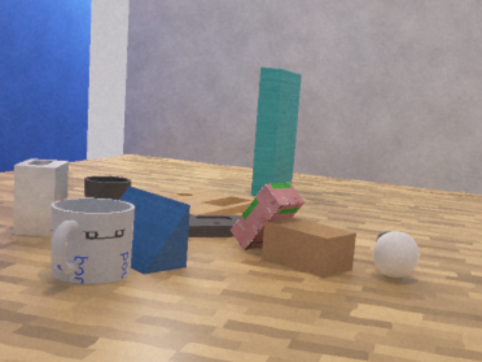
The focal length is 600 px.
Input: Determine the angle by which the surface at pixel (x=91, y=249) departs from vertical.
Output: 1°
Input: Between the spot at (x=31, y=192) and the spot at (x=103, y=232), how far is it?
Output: 18 cm
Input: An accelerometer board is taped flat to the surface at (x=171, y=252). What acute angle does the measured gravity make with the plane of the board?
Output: 0°
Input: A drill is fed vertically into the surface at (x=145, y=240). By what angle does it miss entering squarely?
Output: 53°
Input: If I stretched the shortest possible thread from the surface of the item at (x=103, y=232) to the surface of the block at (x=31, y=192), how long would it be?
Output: 10 cm
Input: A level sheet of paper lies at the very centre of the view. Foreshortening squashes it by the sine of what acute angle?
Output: 8°
